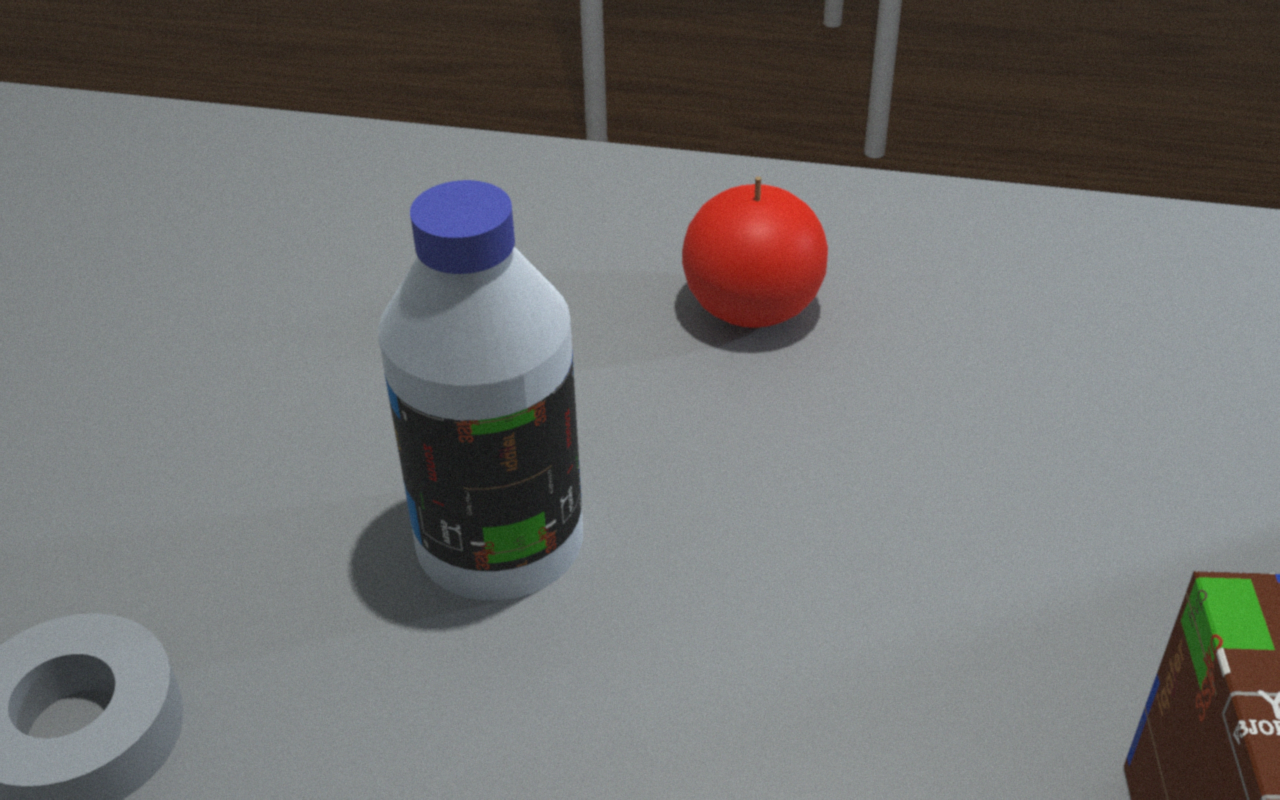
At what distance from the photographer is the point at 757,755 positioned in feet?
1.465

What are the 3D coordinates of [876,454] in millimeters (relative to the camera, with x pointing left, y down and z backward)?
(-90, 21, -546)

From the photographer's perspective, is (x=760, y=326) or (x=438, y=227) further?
(x=760, y=326)

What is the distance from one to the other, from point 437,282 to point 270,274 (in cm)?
23.7

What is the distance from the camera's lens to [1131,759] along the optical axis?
1.418 feet

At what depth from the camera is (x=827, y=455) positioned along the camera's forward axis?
546mm

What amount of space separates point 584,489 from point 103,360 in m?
0.216

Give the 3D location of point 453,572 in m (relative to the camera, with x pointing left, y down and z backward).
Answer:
(0.064, 0.059, -0.490)

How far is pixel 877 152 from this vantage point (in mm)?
1958

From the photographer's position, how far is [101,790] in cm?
43.1

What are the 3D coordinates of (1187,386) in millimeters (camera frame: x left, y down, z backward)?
(-218, -5, -572)

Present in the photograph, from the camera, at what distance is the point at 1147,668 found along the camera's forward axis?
1.539 feet

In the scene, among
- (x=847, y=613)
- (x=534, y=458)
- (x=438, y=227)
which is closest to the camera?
(x=438, y=227)

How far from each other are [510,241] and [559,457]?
7.9cm

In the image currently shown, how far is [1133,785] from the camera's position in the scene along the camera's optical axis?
1.409ft

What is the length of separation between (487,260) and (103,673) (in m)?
0.185

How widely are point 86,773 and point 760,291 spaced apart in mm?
299

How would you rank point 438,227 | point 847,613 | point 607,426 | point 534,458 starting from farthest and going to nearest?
point 607,426 > point 847,613 > point 534,458 > point 438,227

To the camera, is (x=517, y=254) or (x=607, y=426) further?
(x=607, y=426)

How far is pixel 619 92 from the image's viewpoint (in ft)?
6.913

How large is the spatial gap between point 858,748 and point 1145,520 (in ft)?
0.489

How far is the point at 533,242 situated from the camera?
2.142 ft

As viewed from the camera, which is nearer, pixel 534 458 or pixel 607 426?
pixel 534 458
